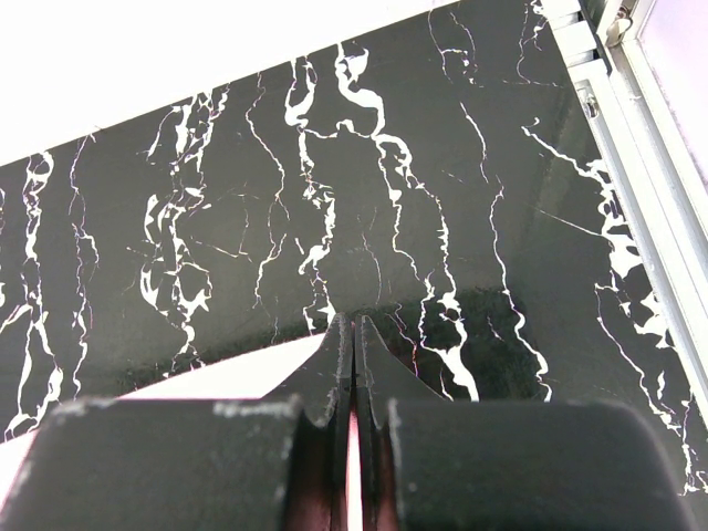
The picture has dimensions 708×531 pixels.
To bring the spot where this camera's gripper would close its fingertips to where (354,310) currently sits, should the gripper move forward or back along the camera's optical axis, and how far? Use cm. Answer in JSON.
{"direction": "forward", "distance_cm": 9.2}

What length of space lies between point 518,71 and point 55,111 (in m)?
0.31

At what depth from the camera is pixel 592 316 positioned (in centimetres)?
20.9

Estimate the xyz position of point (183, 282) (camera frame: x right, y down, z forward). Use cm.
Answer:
(-11.2, 0.8, 27.6)

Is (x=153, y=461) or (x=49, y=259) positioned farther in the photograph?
(x=49, y=259)

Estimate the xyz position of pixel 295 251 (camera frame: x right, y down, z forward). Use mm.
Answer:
(-37, -11, 260)

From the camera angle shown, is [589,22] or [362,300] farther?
[589,22]

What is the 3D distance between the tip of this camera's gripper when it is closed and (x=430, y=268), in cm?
9.8

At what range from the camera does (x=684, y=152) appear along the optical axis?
0.26 meters

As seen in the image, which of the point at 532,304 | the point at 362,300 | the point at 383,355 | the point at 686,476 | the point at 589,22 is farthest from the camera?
the point at 589,22

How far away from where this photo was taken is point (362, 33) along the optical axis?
0.29 m

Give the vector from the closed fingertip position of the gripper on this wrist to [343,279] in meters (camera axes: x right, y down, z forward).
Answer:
(-0.007, -0.014, 0.099)

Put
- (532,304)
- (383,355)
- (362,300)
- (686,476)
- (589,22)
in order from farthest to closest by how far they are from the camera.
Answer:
(589,22)
(362,300)
(532,304)
(383,355)
(686,476)

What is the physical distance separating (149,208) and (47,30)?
115 millimetres

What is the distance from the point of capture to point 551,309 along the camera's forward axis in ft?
0.70

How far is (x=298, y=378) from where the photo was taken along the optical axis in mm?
92

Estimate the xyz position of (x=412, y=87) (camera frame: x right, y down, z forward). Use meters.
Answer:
(0.033, -0.113, 0.267)

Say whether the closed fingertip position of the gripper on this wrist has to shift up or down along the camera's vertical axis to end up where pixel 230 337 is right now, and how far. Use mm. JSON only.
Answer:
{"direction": "down", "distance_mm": 21}

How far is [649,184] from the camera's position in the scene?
23.6 centimetres

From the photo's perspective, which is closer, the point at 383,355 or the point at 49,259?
the point at 383,355

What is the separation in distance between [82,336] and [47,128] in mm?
161

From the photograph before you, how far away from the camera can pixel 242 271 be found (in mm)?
266

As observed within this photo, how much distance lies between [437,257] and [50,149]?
0.32 metres

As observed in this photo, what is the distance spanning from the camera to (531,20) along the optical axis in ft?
0.84

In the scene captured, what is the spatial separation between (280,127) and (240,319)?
128 mm

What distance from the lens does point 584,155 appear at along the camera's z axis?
0.750ft

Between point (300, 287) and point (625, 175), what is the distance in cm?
19.5
